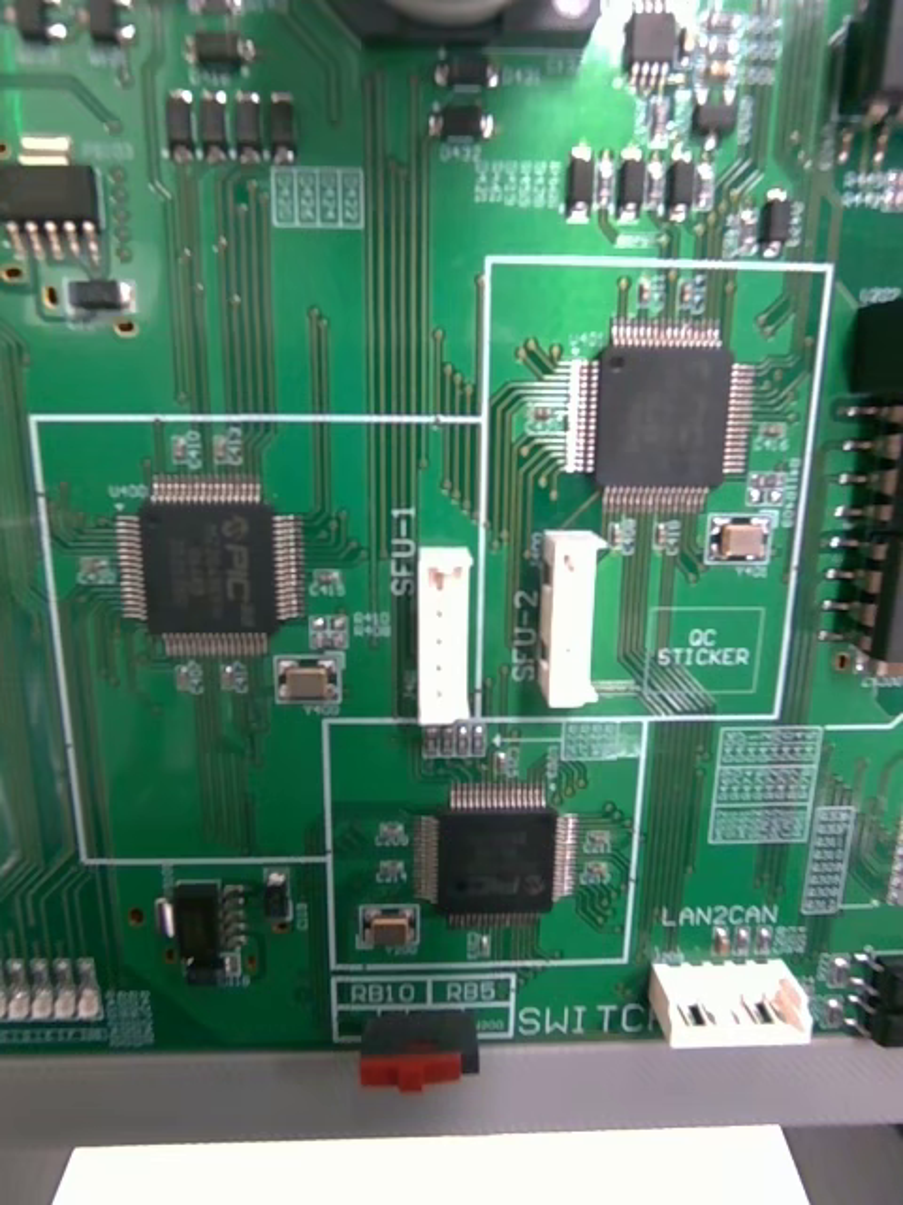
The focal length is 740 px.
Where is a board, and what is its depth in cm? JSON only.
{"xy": [236, 537], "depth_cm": 5.5}
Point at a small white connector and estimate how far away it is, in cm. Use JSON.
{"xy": [710, 1006], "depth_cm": 6.4}
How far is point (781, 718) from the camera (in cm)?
6.0
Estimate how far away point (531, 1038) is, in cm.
6.7
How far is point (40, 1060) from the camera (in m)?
0.066
